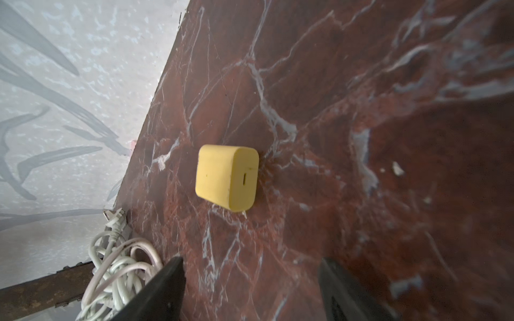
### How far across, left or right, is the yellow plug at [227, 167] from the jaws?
Left 0.7 inches

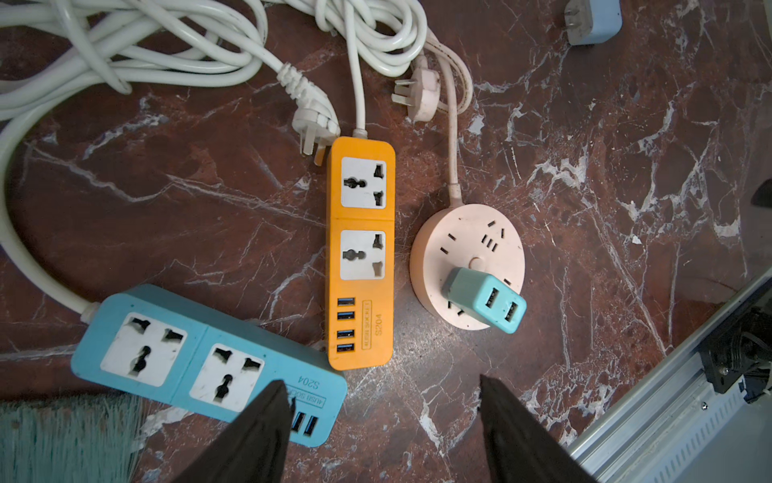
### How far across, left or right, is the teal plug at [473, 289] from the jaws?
Right 2.4 inches

